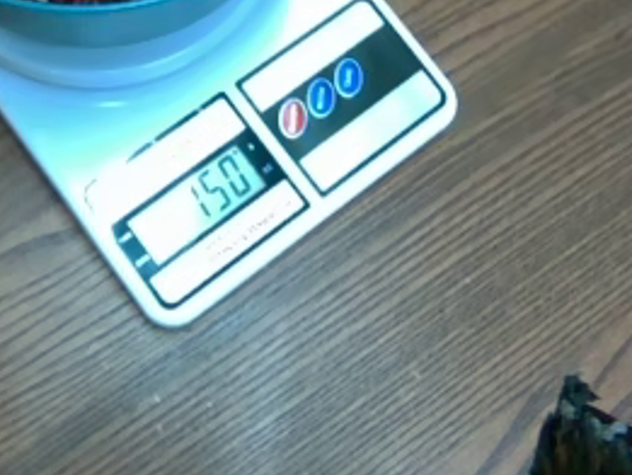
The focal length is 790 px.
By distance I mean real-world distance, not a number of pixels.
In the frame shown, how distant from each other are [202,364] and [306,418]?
43 mm

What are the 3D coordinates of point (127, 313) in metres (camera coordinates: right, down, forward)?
(-0.072, 0.029, 0.297)

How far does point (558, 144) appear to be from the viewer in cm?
34.7

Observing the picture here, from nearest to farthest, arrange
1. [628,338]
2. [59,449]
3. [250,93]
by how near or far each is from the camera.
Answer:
[59,449] < [250,93] < [628,338]

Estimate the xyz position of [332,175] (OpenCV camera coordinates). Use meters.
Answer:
(0.005, -0.024, 0.310)

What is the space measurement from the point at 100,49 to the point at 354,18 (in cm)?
10.6

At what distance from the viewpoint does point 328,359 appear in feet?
1.012

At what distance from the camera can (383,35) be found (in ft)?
1.056

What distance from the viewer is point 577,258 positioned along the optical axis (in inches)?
13.30

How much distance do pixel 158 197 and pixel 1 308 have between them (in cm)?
7.4

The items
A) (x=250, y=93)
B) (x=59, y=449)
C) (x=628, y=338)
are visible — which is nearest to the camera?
(x=59, y=449)

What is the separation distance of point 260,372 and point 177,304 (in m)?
0.042

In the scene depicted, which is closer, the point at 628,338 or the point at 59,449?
the point at 59,449

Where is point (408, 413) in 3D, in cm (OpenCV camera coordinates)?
(3.2, 6.4, 31.1)

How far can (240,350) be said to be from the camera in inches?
11.92

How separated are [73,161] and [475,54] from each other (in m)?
0.178

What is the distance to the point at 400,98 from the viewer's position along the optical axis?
32.1 centimetres

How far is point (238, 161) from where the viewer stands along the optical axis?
300mm

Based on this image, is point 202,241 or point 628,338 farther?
point 628,338

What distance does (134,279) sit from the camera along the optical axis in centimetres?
28.4

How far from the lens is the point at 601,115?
35.4 cm

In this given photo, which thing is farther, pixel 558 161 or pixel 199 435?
pixel 558 161

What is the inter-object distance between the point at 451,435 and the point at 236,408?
80 millimetres
